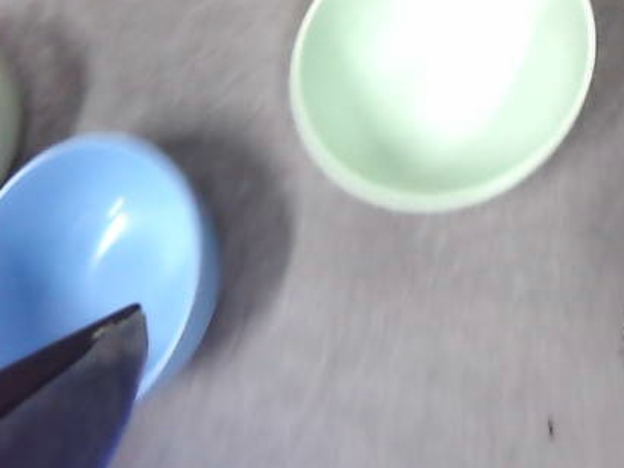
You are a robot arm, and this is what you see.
delta to the pale green bowl seen at [443, 54] (gripper frame): Right by 2.9 centimeters, up by 0.9 centimeters and forward by 24.6 centimeters
the blue bowl seen at [98, 229] lateral offset from jaws: Left by 16.3 centimeters
the blue bowl seen at [98, 229] depth (from camera): 38.7 centimeters
